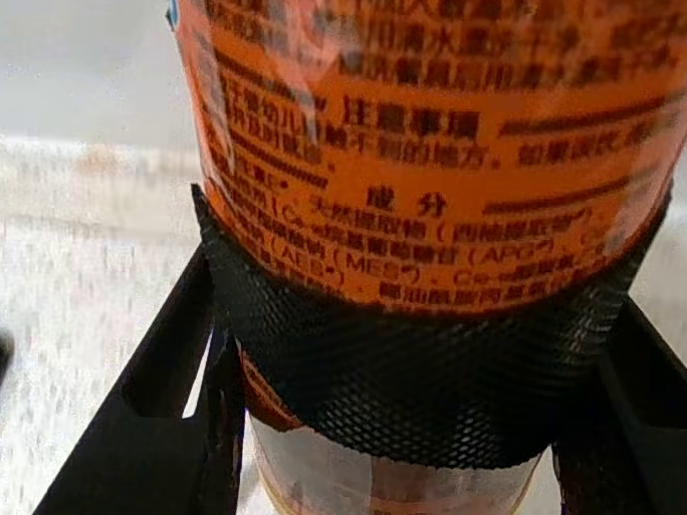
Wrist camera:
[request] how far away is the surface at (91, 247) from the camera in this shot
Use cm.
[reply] ~27.9 cm.
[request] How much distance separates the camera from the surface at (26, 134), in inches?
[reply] ~10.9 in.
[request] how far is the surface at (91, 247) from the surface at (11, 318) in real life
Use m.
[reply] ~0.044 m.
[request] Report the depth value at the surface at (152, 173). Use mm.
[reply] ~264 mm.
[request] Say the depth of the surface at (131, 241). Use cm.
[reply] ~27.7 cm.
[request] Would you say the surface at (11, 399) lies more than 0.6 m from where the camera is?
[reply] No.
